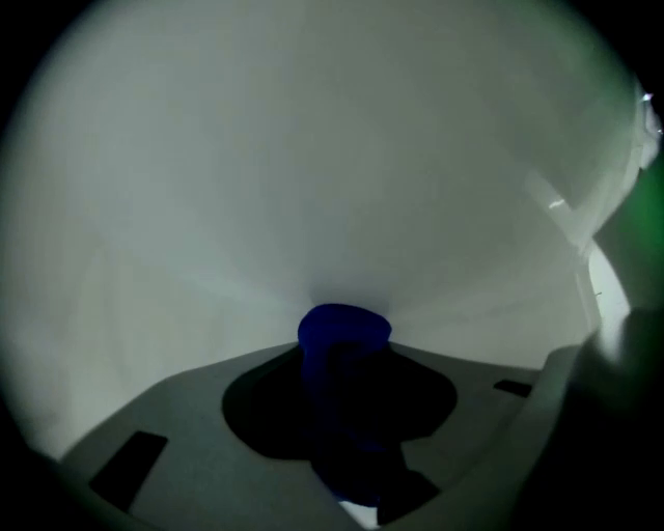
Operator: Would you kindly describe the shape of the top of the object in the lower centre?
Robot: Its top is rounded, like a smooth, wide dome.
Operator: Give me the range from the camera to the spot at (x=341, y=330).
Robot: About 3.8 inches
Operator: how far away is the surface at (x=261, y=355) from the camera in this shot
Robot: About 3.3 inches
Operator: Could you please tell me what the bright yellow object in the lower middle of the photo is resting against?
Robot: That object is dark blue, not yellow.
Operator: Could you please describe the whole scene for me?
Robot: The photo is a dim, wide-angle view with dark corners, mostly filled by a smooth, pale grey-white surface. Along the bottom is a grey part with black patches, and something coloured stands out in front of it. Shiny, pale edges and a dark area can be seen on the right.
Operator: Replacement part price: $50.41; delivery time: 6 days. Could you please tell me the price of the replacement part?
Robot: The replacement part costs $50.41.
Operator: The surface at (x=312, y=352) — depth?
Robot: About 3.6 inches
